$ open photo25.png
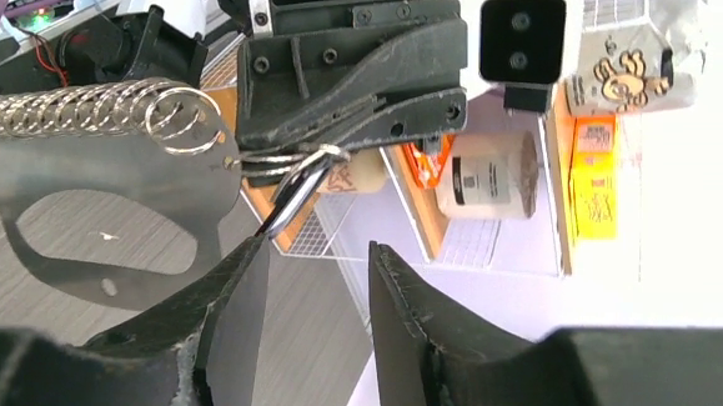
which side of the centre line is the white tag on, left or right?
right

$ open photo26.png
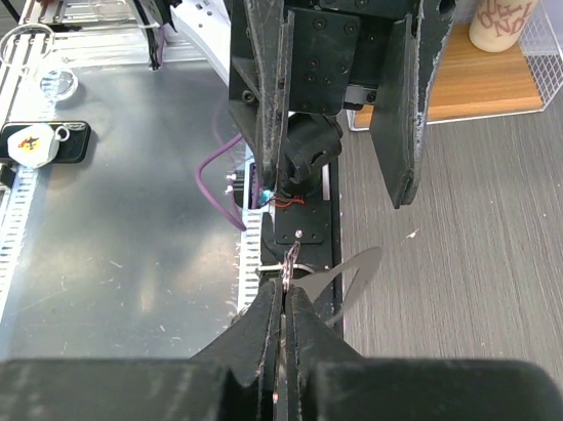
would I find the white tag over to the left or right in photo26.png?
left

